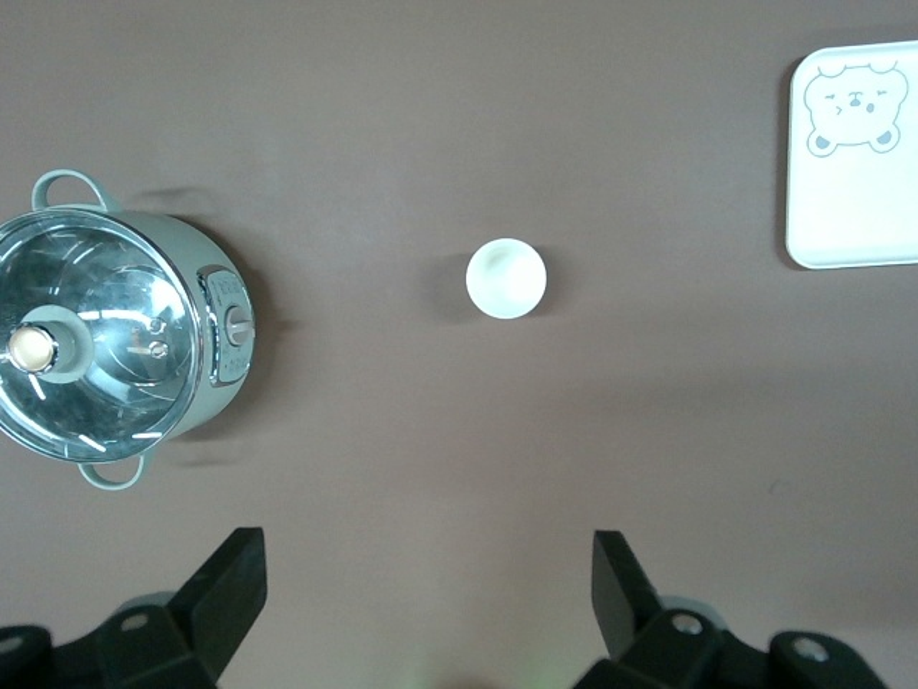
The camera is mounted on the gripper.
the cup @ (505,276) lateral side = right
Fingers up or down in cam image for the cup @ (505,276) = up
